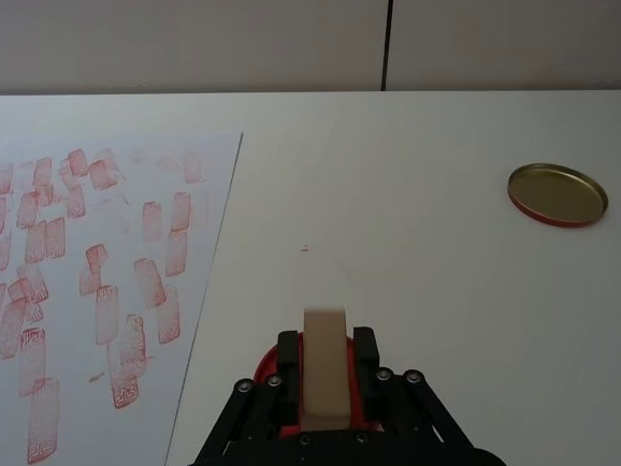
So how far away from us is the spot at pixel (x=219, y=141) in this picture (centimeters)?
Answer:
36.1 centimetres
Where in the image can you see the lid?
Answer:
(x=558, y=194)
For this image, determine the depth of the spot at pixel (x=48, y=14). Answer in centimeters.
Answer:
38.7 centimetres
